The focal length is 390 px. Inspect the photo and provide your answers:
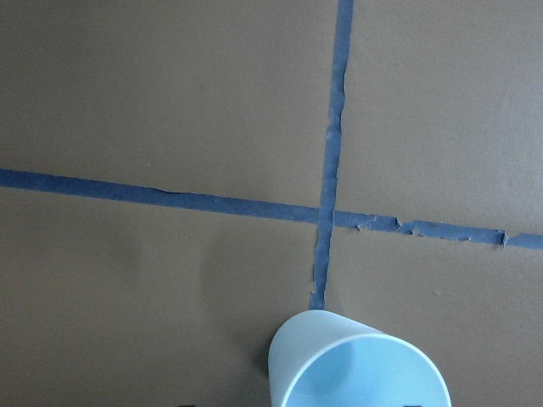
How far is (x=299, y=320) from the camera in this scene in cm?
22.1

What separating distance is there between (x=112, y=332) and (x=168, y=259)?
0.169 ft

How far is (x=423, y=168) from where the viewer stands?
256mm

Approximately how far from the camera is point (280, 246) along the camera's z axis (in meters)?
0.241

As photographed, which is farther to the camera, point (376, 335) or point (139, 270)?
point (139, 270)

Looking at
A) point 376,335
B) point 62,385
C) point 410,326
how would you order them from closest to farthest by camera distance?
point 376,335 → point 62,385 → point 410,326

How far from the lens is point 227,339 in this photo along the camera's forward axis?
0.773 ft

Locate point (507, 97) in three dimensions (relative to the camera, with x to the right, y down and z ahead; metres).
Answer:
(0.159, -0.073, 0.266)

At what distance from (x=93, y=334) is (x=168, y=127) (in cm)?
12.6

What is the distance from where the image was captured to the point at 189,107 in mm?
232

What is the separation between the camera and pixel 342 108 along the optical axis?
9.74 inches

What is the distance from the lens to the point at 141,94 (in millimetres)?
228

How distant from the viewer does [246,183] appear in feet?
0.779

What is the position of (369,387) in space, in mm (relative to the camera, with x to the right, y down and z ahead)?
(54, 101, 220)

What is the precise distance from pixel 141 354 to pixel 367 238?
0.500 feet

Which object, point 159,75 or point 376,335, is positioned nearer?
point 376,335

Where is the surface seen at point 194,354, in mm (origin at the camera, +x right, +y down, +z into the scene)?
(-45, 88, 233)

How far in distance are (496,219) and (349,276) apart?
0.110m

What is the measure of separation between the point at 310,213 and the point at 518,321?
6.45 inches

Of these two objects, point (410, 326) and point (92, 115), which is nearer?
point (92, 115)

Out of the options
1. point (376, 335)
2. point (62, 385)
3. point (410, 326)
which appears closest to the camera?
point (376, 335)

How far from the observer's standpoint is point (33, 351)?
8.60 inches

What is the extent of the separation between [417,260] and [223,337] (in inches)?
5.19
